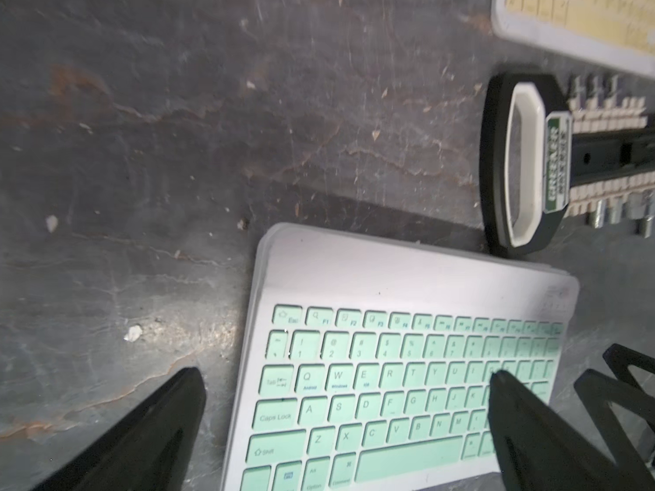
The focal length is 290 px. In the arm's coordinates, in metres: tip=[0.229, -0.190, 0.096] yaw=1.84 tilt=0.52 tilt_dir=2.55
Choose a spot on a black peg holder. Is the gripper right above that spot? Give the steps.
Black peg holder: pixel (628, 152)
Spot straight below the gripper: (295, 311)
Offset right in the image ≈ 0.322 m
Offset up in the image ≈ 0.083 m
Image right, in the arm's axes = (cos(yaw), sin(yaw)) = (cos(1.84), sin(1.84)) = (-0.266, 0.964)
Image up, in the arm's axes = (-sin(yaw), cos(yaw)) = (-0.964, -0.266)
Move = offset right * image right + offset up * image up = 0.322 * (-0.266, 0.964) + 0.083 * (-0.964, -0.266) = (-0.166, 0.288) m
Goal = tip + move = (0.229, -0.190) + (-0.166, 0.288) = (0.063, 0.098) m
Distance to move = sqrt((-0.166)^2 + 0.288^2) = 0.332 m
Lined up (within 0.02 m)? 0.332 >= 0.02, so no
